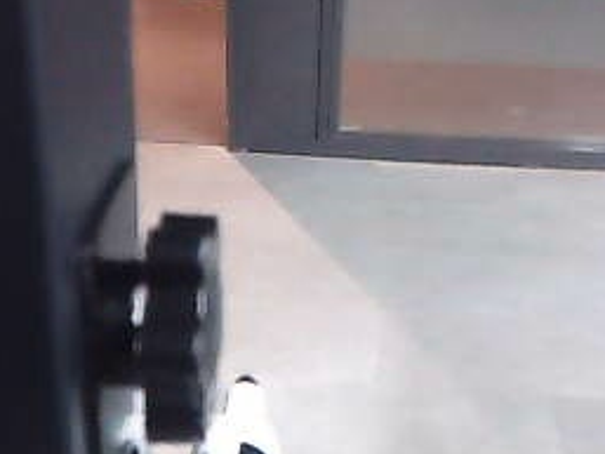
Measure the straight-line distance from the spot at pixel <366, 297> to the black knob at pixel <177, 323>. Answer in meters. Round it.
2.07 meters.
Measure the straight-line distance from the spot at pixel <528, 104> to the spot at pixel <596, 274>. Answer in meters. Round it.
0.73 meters.
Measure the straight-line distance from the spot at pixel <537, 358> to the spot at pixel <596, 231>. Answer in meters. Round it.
0.67 meters.
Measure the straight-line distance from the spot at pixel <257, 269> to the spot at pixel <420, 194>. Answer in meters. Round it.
0.62 meters.
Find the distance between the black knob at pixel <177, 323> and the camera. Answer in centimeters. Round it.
10 centimeters.
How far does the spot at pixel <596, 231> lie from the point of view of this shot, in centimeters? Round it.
253 centimeters.
